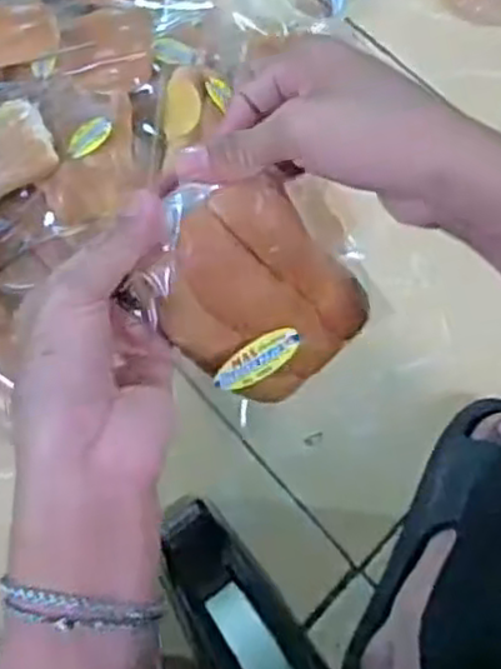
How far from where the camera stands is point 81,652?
334 mm

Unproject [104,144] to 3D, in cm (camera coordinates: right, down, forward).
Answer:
(-13.3, -17.2, 71.0)

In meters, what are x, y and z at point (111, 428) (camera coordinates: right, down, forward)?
(-0.056, 0.035, 0.337)

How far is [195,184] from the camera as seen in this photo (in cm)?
36.3

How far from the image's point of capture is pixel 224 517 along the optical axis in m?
0.717

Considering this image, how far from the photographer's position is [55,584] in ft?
1.093

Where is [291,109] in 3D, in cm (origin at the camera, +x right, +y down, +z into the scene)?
(1.7, -9.3, 32.2)

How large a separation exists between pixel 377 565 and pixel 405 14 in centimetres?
60.2

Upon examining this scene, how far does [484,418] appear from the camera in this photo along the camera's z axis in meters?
0.741

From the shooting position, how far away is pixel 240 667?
23.31 inches

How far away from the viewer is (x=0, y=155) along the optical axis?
0.685m

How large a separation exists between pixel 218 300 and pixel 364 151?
107mm

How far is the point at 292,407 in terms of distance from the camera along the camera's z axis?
0.749 m

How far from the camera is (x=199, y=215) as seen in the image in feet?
1.203

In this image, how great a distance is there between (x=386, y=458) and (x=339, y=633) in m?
0.141
